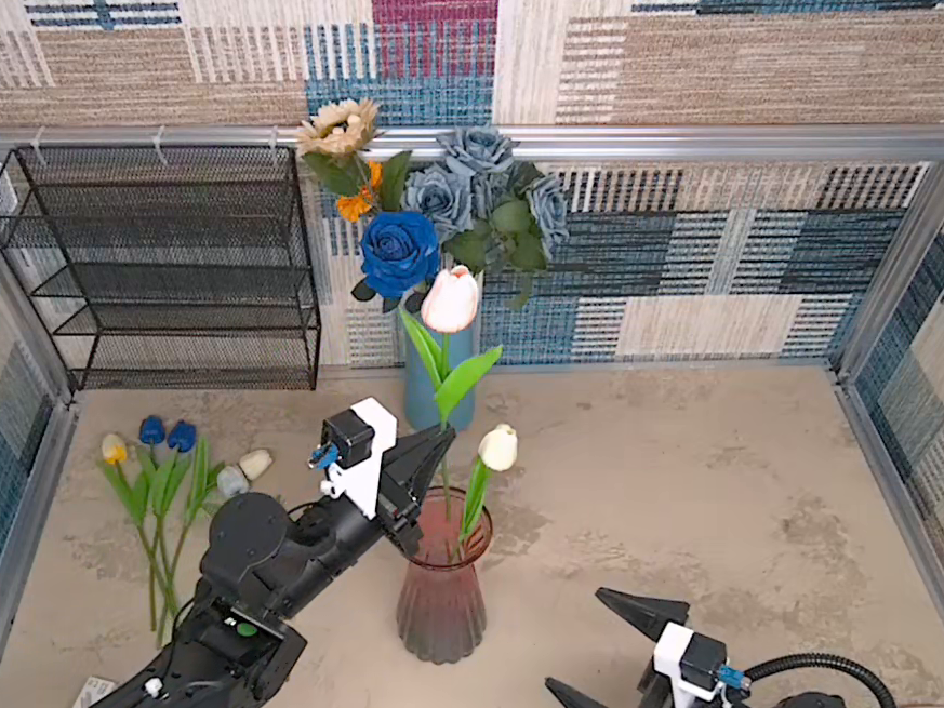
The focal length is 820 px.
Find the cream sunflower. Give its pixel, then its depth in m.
(332, 139), 0.868 m
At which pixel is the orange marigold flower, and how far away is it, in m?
(357, 208), 0.960 m
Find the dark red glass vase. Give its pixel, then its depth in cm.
(440, 616), 99.9 cm
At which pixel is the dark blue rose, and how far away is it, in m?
(401, 250), 0.717 m
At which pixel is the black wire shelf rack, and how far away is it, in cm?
(147, 267), 112.8 cm
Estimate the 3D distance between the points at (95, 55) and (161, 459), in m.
0.500
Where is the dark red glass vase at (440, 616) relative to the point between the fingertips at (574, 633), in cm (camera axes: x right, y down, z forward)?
-11.4, 3.9, 27.1
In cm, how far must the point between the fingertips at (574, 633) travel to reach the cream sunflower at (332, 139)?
56.1
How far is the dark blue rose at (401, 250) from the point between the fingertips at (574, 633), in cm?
37.1
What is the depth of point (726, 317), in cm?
123.2
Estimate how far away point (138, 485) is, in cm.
110.0
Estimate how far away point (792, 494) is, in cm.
109.6
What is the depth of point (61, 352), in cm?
121.8
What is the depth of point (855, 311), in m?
1.224
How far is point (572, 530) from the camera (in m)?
1.056
